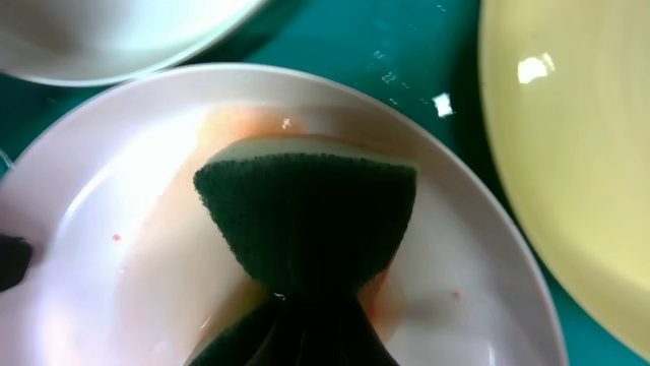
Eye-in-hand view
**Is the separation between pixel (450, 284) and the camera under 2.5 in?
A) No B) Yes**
A) No

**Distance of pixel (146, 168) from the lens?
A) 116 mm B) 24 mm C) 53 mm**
A) 116 mm

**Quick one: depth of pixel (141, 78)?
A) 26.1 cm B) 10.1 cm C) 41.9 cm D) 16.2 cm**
B) 10.1 cm

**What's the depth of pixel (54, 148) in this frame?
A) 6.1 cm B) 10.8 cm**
B) 10.8 cm

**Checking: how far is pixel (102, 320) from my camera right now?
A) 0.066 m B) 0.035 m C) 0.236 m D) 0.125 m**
D) 0.125 m

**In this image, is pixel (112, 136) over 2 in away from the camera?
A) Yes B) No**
A) Yes

